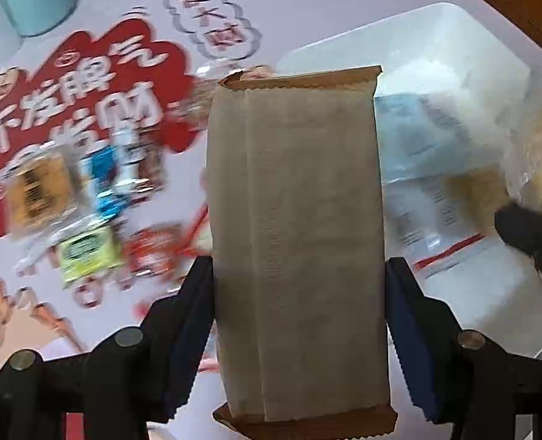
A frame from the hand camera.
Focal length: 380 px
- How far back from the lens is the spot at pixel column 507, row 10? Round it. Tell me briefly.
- The z-distance from the camera to the spot at pixel column 507, row 10 is 1.43 m.
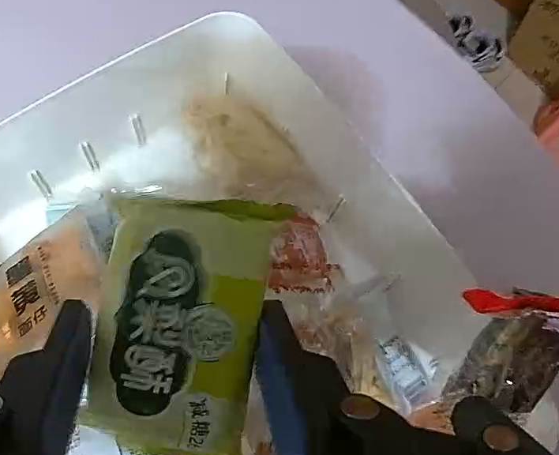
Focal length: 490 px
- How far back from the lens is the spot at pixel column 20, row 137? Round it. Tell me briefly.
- The z-distance from the camera to the spot at pixel column 20, row 137 is 0.25 m.
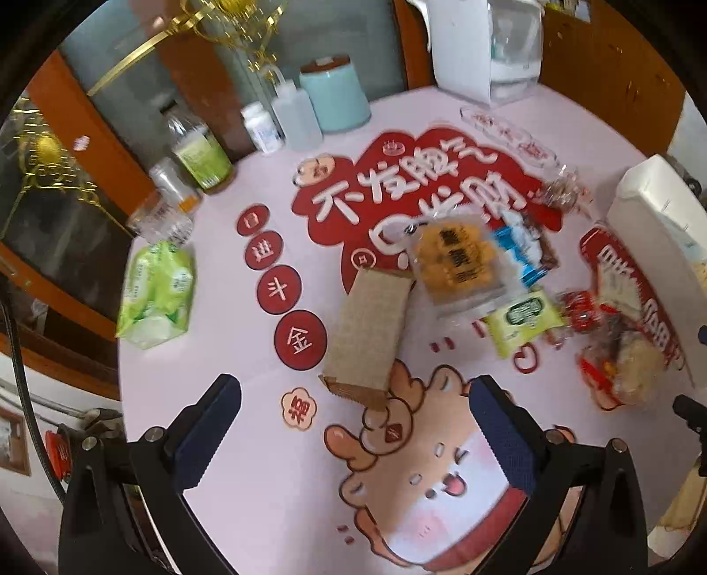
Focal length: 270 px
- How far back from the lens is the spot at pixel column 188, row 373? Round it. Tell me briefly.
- The z-distance from the camera to the spot at pixel column 188, row 373 is 0.28 m.
